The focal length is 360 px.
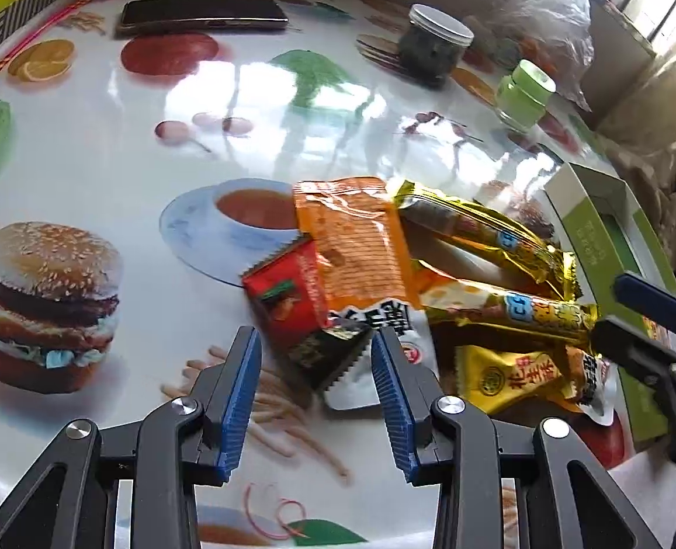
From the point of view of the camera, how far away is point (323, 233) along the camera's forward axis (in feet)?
0.589

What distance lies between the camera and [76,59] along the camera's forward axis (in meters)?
0.192

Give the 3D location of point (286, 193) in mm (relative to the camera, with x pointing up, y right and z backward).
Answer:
(44, -28, -192)

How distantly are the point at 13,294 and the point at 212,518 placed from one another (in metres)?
0.133

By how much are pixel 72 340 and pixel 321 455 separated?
117 mm

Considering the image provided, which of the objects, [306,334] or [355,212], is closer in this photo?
[306,334]

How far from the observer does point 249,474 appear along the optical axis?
4.88 inches

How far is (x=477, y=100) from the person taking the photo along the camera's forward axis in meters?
0.332

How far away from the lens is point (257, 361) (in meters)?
0.111

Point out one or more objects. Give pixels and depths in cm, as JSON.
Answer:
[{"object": "yellow packet", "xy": [509, 374], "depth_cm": 15.9}, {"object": "red sachet", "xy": [281, 292], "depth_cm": 14.9}, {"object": "round table", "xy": [94, 181], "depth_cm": 15.6}, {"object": "plastic bag", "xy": [550, 24], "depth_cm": 35.6}]

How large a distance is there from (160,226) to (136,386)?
3.06 inches

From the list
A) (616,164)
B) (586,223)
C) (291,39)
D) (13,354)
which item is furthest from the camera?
(616,164)

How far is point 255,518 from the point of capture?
0.116 m

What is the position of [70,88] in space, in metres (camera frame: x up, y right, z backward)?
(0.130, -0.190, -0.177)

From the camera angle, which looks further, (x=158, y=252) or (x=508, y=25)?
(x=508, y=25)

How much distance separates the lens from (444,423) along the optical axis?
0.253 feet

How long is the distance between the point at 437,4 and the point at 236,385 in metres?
0.626

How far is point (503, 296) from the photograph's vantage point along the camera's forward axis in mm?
169
